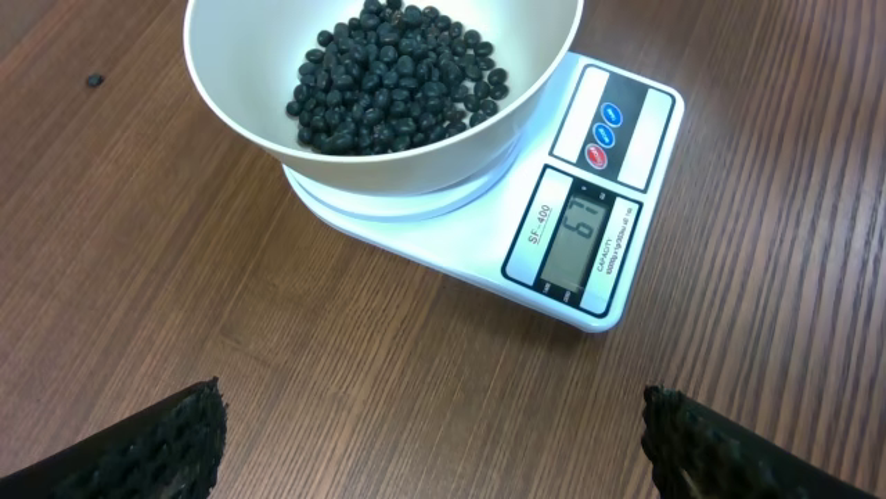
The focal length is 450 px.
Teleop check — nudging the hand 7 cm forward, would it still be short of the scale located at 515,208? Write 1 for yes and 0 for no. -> 1
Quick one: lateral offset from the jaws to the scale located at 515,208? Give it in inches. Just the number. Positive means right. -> +1.5
